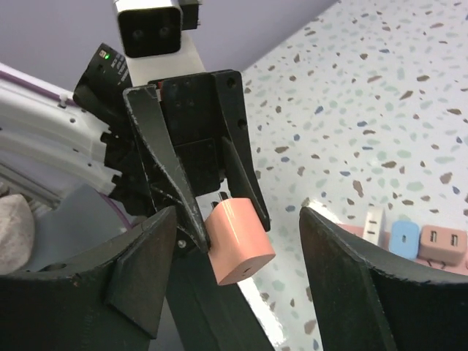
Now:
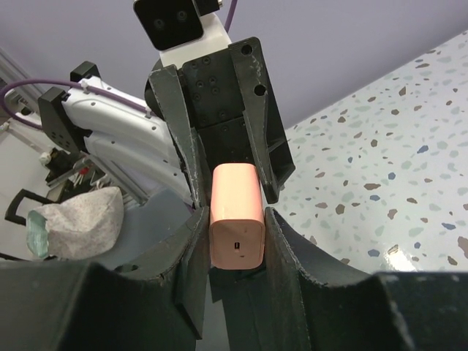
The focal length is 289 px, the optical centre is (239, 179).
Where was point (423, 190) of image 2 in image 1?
[323, 146]
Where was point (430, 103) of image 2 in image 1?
[320, 67]
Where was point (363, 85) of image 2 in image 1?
[263, 55]
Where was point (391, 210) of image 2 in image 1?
[300, 168]
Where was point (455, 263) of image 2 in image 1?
[353, 203]
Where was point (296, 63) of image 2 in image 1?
[195, 37]
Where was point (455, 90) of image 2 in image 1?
[338, 54]
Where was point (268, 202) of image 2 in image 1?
moved
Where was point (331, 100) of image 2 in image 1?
hidden
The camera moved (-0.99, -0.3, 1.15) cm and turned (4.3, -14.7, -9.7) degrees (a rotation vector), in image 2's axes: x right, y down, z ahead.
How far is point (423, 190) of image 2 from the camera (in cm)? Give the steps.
In image 1: (323, 146)
Lens distortion: small
With the camera's turn undone = (323, 146) rotated by (-4.3, 14.7, 9.7) degrees = (414, 188)
Parallax in x = 414 - 423 = -9 px, too small to triangulate
Depth ≈ 43.8 cm
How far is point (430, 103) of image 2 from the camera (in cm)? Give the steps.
In image 1: (320, 67)
Lens distortion: small
With the camera's turn undone = (320, 67) rotated by (-4.3, 14.7, 9.7) degrees = (423, 102)
Parallax in x = 423 - 430 = -7 px, too small to triangulate
Depth ≈ 54.9 cm
